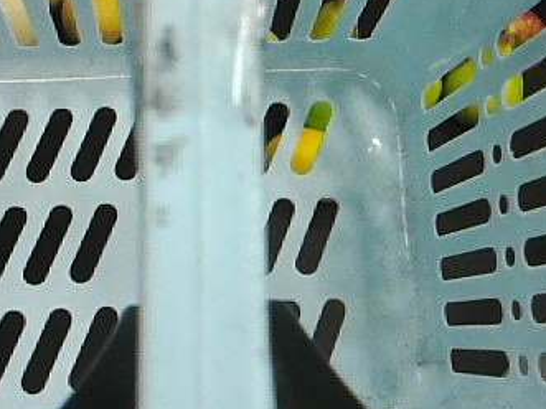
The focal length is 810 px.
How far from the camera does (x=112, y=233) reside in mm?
331

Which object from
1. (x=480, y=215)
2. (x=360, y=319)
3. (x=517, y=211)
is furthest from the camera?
(x=360, y=319)

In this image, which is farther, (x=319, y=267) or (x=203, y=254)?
(x=319, y=267)

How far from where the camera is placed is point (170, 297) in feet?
0.268

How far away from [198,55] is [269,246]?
0.255 meters

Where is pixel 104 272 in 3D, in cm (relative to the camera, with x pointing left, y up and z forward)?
(6.8, -2.8, 32.7)

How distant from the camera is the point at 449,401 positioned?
0.310 metres

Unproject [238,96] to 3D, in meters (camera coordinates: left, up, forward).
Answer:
(0.004, 0.012, 0.086)

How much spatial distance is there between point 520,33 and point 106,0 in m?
0.139

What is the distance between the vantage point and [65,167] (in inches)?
13.01

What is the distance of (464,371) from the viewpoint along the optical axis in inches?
12.37

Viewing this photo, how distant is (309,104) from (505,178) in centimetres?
10.1

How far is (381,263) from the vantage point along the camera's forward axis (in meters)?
0.337

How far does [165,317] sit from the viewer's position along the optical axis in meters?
0.081

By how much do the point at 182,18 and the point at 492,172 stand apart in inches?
8.21

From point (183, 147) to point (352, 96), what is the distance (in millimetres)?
267

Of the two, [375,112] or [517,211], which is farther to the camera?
[375,112]

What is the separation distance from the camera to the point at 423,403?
1.057ft

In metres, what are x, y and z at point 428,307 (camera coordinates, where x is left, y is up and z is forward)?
(-0.059, -0.039, 0.325)

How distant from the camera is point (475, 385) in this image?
29.8cm

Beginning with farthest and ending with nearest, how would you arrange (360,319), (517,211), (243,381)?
(360,319) > (517,211) > (243,381)
